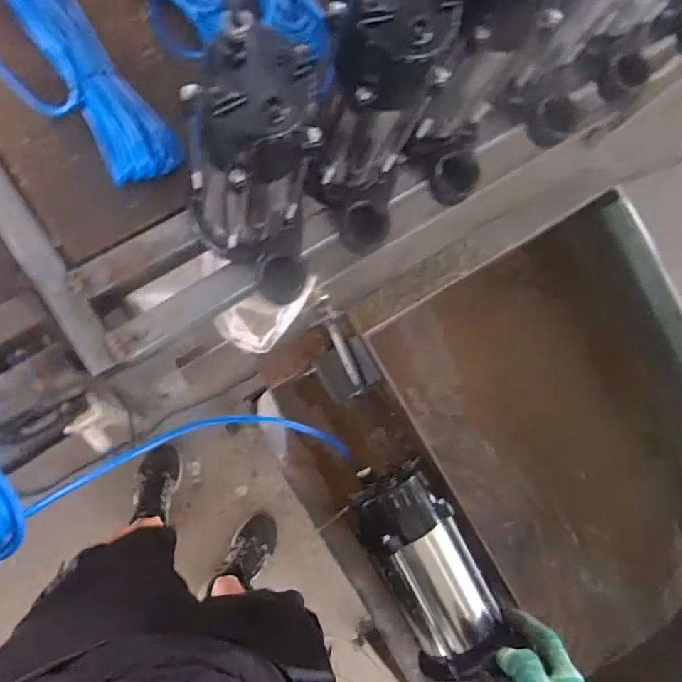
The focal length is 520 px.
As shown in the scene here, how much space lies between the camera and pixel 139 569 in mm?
601

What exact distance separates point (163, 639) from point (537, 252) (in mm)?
834

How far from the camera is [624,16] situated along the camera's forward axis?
0.713 meters

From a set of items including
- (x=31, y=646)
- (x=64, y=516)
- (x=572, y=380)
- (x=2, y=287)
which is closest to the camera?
(x=31, y=646)

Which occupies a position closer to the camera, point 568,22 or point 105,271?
point 105,271

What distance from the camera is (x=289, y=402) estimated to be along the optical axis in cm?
83.8

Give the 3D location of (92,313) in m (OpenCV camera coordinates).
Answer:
(-0.279, -0.026, 0.571)

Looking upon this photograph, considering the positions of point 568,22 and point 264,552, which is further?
point 264,552

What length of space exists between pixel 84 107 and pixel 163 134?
0.092 meters

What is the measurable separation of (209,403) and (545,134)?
95.7 centimetres

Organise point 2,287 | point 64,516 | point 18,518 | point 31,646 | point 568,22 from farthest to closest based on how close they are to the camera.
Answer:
point 64,516 > point 568,22 > point 2,287 > point 31,646 > point 18,518

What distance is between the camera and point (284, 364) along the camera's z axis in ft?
2.049

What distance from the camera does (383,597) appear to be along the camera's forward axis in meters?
0.581

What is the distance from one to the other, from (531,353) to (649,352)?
8.15 inches

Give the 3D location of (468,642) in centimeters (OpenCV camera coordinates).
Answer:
(13.8, 32.8, 52.3)

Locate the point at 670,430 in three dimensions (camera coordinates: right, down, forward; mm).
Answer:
(515, 152, 848)

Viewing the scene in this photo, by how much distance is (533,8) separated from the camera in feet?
1.699

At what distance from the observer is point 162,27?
64.1 cm

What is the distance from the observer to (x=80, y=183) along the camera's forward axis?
590 millimetres

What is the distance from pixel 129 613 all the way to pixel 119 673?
5.03 inches

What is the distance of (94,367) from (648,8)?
2.541ft

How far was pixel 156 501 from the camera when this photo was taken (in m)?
1.178

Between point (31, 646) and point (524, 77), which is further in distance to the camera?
point (524, 77)
